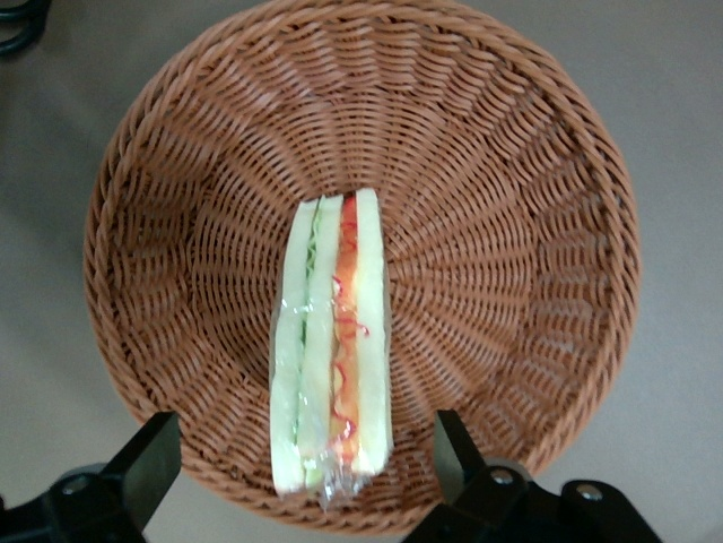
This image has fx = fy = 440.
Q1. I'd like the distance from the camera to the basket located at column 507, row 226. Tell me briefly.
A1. Approximately 262 mm.

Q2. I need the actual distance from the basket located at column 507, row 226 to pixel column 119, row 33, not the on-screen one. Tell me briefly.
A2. Roughly 261 mm.

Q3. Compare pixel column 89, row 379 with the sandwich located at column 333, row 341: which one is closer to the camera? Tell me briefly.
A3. Going with the sandwich located at column 333, row 341.

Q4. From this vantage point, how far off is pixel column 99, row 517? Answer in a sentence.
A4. It's 90 mm away.

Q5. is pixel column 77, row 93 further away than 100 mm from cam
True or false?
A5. True.

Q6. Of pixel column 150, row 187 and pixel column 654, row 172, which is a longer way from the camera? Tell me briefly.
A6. Probably pixel column 654, row 172.

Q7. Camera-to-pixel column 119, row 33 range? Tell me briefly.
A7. About 262 mm from the camera.

